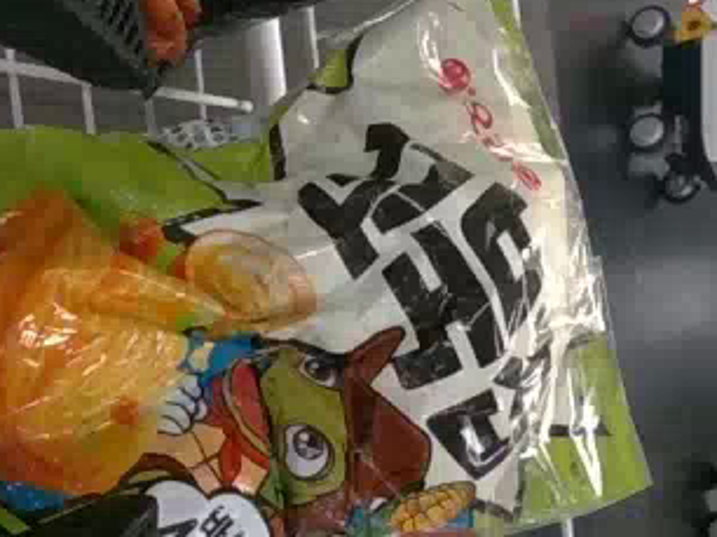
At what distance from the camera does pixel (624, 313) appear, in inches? 138.2 in.
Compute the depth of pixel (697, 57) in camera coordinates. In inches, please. 139.2 in.
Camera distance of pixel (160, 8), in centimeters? 26.4 cm.
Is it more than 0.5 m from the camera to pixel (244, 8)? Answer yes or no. No.
